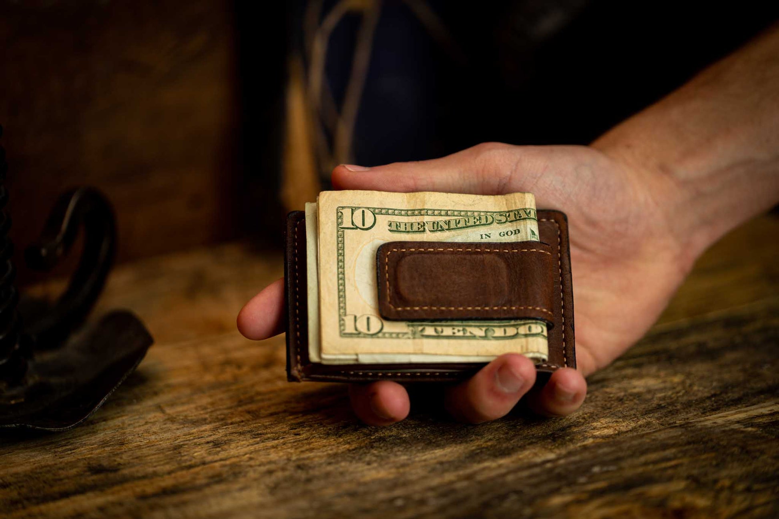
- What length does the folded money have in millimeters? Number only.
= 87
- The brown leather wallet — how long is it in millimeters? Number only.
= 101
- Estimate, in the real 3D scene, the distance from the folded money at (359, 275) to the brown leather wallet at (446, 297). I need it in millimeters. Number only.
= 32
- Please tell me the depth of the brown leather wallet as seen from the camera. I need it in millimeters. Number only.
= 286
